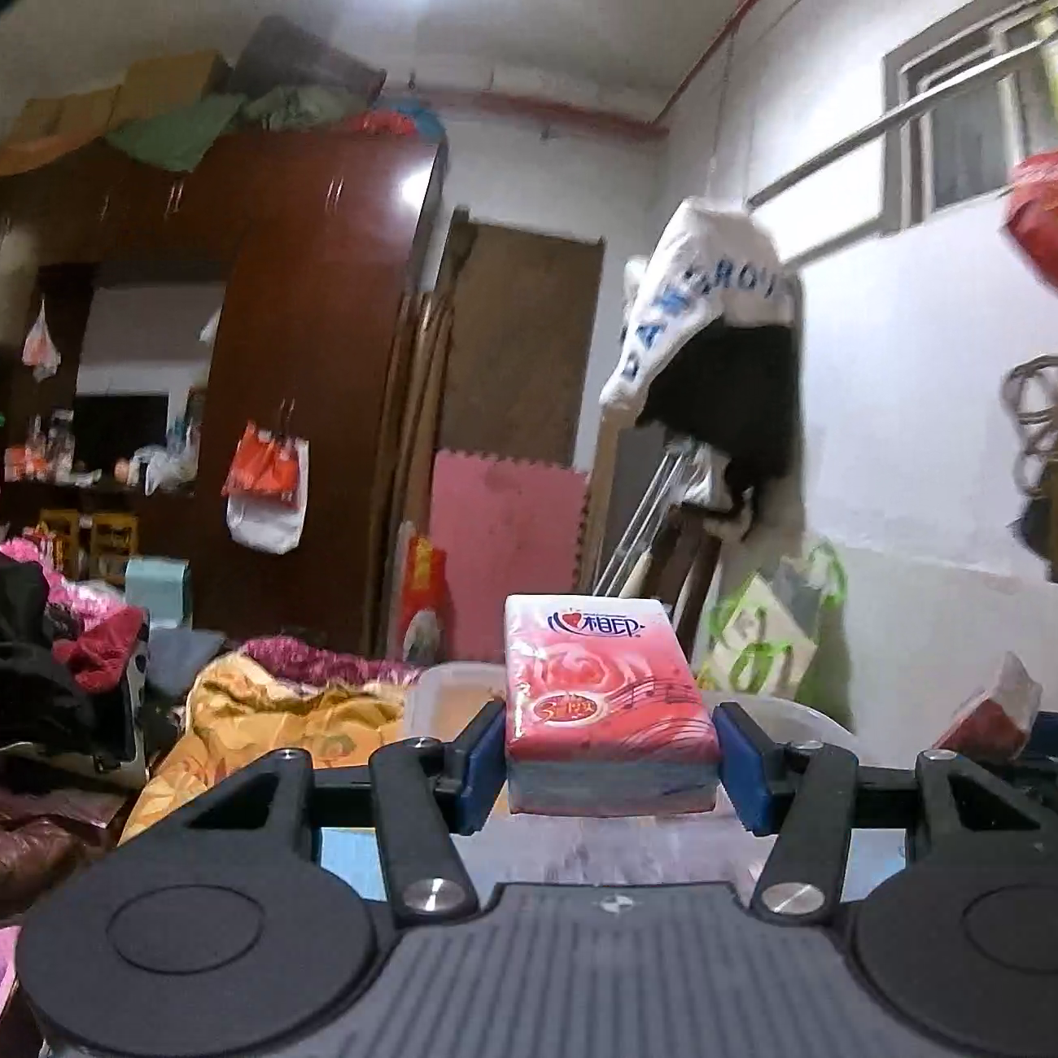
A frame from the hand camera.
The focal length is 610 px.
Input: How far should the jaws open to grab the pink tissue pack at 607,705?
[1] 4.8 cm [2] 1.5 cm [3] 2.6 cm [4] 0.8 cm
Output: 1
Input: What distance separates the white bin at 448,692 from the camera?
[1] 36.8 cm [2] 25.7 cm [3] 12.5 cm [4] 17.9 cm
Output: 1
